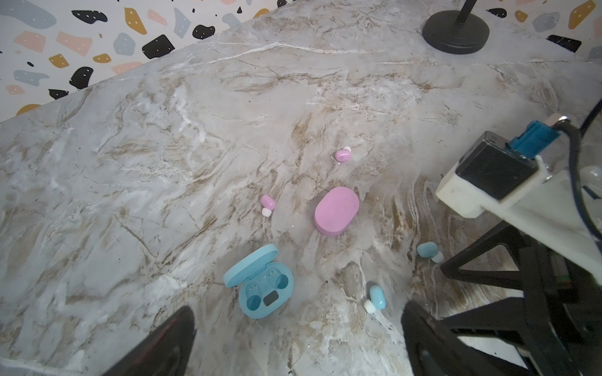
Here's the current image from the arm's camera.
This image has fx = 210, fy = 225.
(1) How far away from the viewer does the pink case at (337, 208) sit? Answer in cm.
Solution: Looks like 24.3 cm.
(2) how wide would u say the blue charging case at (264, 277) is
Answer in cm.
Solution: About 5.6 cm.
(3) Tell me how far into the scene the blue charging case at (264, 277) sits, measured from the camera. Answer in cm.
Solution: Approximately 22.3 cm.
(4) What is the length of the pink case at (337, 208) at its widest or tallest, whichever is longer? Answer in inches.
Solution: Maybe 2.4 in.
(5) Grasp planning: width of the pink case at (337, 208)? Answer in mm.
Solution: Somewhere near 40 mm.
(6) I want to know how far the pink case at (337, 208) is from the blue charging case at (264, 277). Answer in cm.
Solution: Approximately 10.7 cm.
